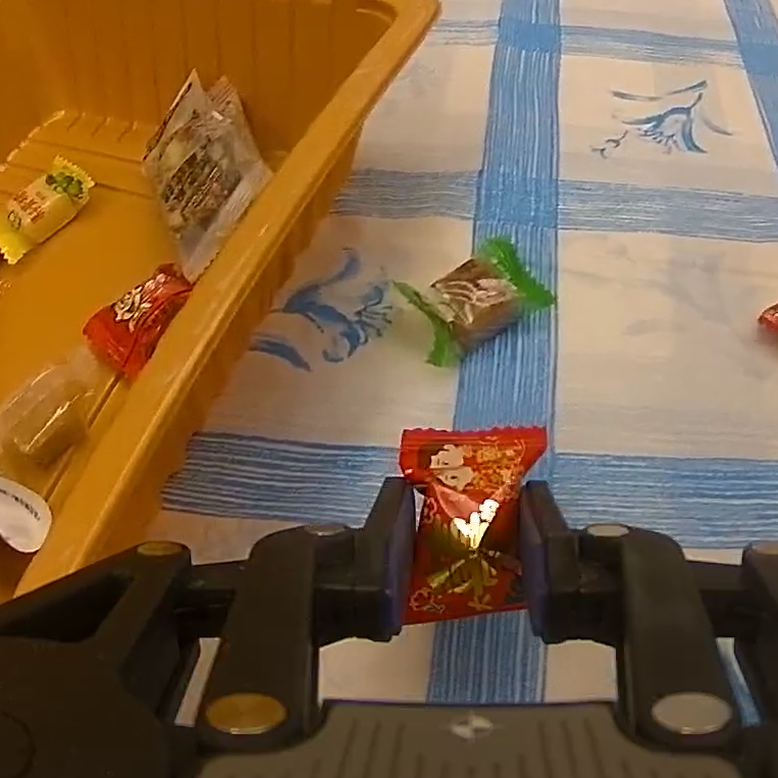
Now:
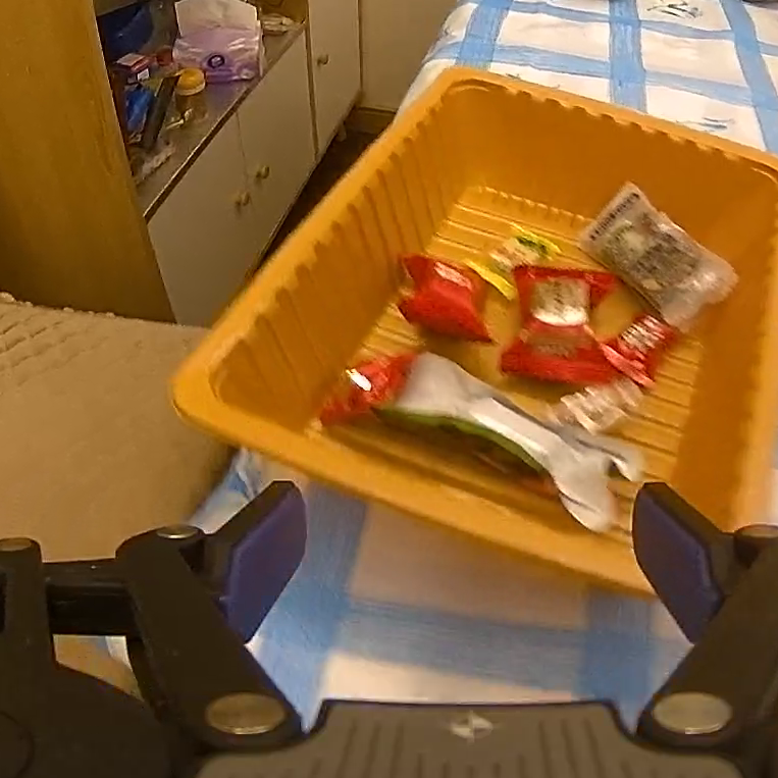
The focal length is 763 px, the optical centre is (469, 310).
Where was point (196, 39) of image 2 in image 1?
out of view
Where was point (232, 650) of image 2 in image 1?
on the gripper
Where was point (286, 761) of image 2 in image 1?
on the gripper
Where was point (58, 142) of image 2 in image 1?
out of view
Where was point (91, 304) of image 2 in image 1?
out of view
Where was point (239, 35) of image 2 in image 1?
out of view
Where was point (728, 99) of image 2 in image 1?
out of view
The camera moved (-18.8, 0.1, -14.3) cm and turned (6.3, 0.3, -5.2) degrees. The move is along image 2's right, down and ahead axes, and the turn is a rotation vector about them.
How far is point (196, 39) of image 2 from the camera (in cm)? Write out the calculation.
Same point in image 1: out of view, so can't triangulate
Depth ≈ 106.4 cm
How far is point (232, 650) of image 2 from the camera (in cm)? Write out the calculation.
Same point in image 1: it moves with the camera, so can't triangulate
Depth ≈ 6.9 cm
